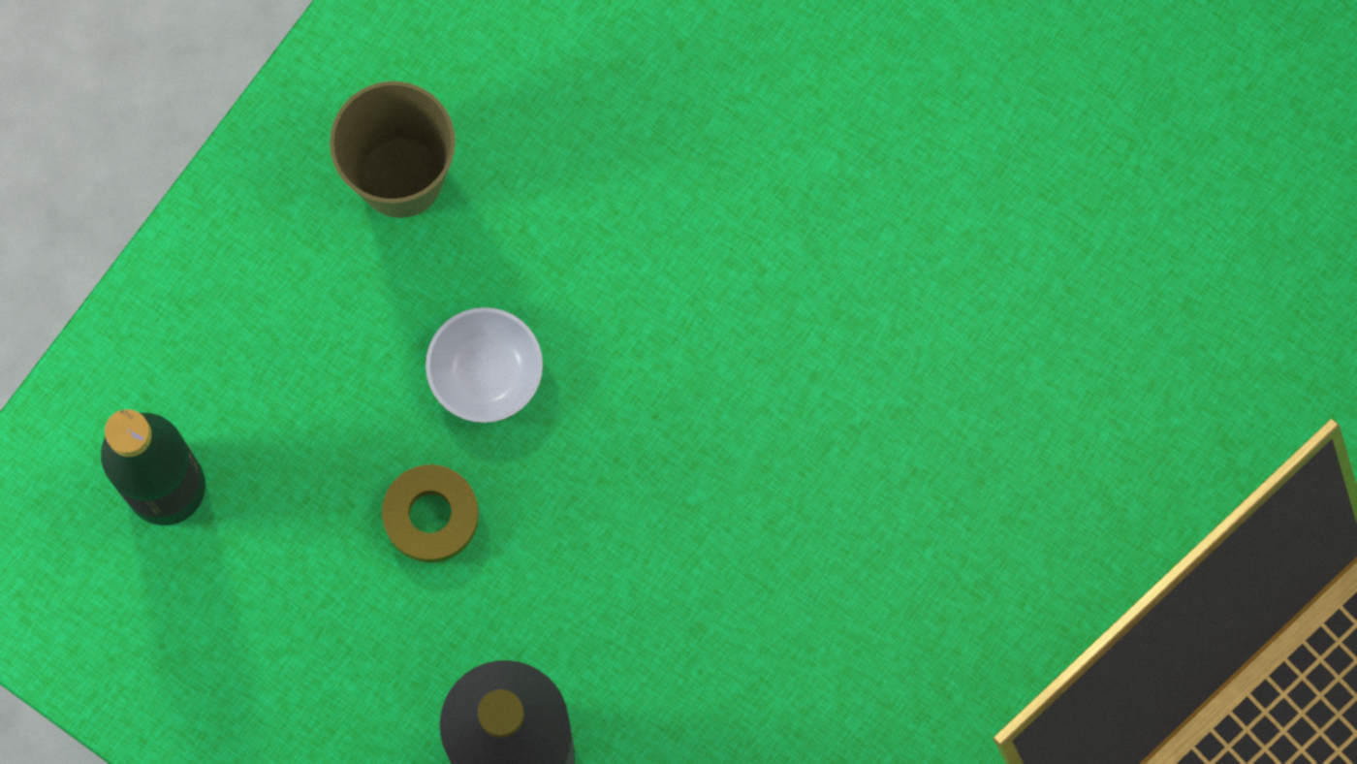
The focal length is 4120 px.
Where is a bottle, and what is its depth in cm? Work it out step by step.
Pixel: (152, 467)
Opposite edges: (116, 488), (185, 442)
Size in pixels = √((185 − 116)² + (488 − 442)²) = 83 px
Physical size ≈ 5.8 cm
Depth = focal length × physical size / size in pixels = 4120 × 5.8 / 83 = 287.9 cm
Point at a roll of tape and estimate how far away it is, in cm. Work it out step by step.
Pixel: (419, 488)
Opposite edges: (430, 464), (430, 561)
Size in pixels = 561 − 464 = 97 px
Physical size ≈ 7.2 cm
Depth = focal length × physical size / size in pixels = 4120 × 7.2 / 97 = 305.8 cm
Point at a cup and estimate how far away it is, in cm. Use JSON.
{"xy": [394, 146], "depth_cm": 310.2}
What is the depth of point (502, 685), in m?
2.755
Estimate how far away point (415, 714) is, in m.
3.026
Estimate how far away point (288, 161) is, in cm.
310.4
